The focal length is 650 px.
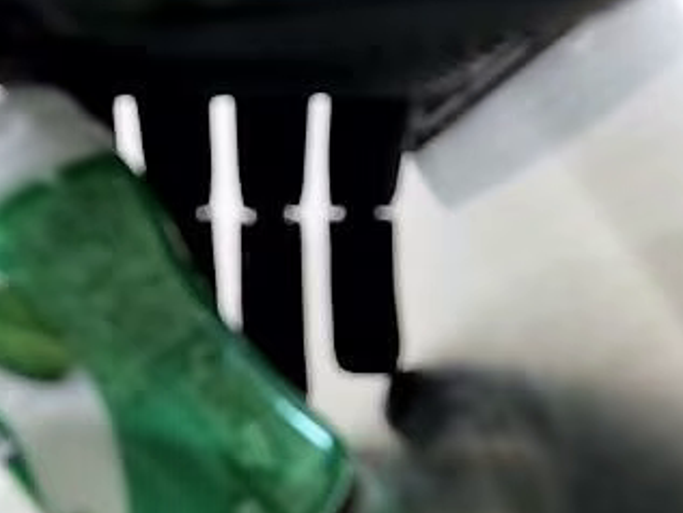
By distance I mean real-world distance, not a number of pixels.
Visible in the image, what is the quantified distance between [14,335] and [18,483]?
2.0 centimetres

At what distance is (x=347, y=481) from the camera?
9.4 cm

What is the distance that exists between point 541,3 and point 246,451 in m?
0.062

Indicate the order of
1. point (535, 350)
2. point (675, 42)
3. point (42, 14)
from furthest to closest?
point (675, 42)
point (535, 350)
point (42, 14)

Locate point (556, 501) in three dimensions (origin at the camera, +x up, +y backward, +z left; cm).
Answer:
(-3.1, -8.8, -2.7)

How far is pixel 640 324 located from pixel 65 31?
9.2cm

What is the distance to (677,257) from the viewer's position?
11.5cm

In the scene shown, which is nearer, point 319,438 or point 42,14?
point 42,14

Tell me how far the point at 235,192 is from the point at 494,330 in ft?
0.191

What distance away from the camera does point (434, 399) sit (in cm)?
12.3

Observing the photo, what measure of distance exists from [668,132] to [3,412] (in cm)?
15.0

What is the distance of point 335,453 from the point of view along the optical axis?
0.300 feet

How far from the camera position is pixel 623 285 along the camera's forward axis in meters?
0.118

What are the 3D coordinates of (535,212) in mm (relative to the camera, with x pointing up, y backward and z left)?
(11, -175, -48)

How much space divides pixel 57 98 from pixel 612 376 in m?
0.089

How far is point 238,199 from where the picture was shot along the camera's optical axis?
0.368ft

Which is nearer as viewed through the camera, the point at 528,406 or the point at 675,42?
the point at 528,406

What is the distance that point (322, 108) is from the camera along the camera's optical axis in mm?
109

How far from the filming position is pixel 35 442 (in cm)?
8.1

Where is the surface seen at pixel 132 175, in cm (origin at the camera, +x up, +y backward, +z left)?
(1.2, -9.1, 3.1)

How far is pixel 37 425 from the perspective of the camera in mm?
81

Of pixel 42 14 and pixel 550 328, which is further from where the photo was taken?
pixel 550 328

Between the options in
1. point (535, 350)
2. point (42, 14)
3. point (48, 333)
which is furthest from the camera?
point (535, 350)
